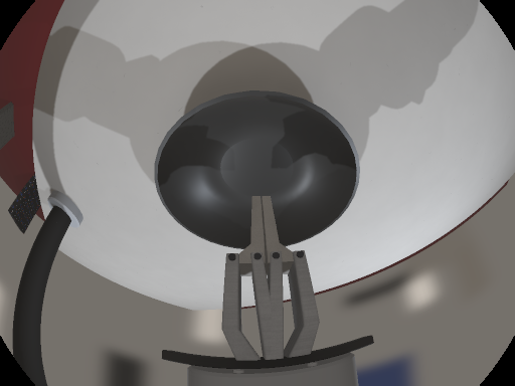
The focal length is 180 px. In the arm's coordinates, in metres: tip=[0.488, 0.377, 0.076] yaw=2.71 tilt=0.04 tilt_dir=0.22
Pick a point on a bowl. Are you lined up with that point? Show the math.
Bowl: at (256, 163)
Where the gripper would land: (259, 176)
Error right in the image ≈ -0.003 m
Error up in the image ≈ 0.015 m
Image right, in the arm's axes = (cos(yaw), sin(yaw)) = (cos(2.71), sin(2.71)) = (-0.908, 0.418)
Image up, in the arm's axes = (-sin(yaw), cos(yaw)) = (-0.418, -0.908)
Move = error right · image right + error up · image up = -0.003 · (-0.908, 0.418) + 0.015 · (-0.418, -0.908) = (-0.004, -0.015) m
Target = tip + move = (0.488, 0.377) + (-0.004, -0.015) = (0.484, 0.362) m
Length of the move = √((-0.004)² + (-0.015)²) = 0.016 m
Lined up (within 0.02 m)? 0.016 < 0.02, so yes
